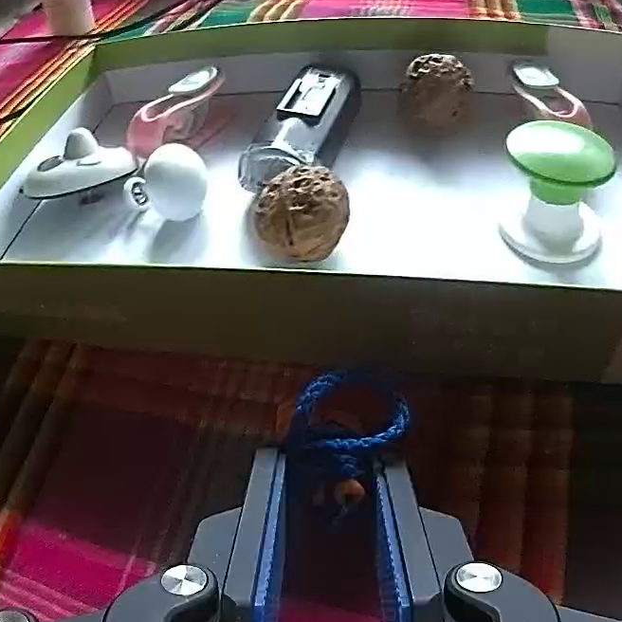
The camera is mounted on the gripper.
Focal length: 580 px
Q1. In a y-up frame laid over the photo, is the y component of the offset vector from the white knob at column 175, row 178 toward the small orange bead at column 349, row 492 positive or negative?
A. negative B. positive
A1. A.

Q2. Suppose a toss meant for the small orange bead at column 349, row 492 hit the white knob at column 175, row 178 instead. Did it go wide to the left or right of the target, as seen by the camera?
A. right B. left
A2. B.

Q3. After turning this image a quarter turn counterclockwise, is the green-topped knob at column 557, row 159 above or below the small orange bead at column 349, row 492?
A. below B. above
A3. B.

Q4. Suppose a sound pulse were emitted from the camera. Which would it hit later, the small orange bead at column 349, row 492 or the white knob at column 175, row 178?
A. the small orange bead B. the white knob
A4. B.

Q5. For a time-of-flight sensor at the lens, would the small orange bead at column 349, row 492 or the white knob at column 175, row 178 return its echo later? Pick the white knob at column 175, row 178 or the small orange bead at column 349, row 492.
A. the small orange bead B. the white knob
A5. B.

